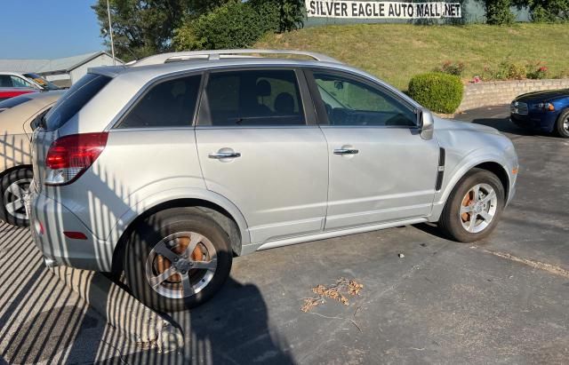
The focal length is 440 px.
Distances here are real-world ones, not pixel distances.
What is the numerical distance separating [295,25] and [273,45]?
1.72 m

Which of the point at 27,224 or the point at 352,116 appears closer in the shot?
the point at 352,116

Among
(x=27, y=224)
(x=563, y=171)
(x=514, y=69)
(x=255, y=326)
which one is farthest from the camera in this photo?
(x=514, y=69)

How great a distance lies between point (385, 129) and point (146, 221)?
2.15m

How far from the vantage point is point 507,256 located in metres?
4.14

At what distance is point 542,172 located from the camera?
23.1 ft

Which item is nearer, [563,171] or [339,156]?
[339,156]

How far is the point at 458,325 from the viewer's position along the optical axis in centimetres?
310

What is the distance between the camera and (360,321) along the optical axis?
316 cm

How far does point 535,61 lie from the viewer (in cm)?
1848

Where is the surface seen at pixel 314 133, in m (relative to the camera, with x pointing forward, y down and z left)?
(3.58, -0.39, -0.24)

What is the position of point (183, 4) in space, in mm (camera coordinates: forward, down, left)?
(41875, -16783, 9524)

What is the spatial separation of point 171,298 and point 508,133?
964cm

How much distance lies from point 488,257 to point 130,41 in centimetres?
6273

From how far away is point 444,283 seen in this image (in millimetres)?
3664

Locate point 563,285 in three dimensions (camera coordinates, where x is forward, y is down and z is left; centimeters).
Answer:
(356, 83, -223)

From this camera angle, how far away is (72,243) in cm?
304

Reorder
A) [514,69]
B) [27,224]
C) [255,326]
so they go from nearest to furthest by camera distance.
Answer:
[255,326]
[27,224]
[514,69]

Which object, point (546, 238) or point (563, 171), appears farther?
point (563, 171)

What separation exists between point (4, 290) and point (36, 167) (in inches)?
47.3

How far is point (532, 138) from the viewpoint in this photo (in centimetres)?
991

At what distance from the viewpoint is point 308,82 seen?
12.1 feet

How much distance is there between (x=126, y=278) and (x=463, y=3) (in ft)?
77.5
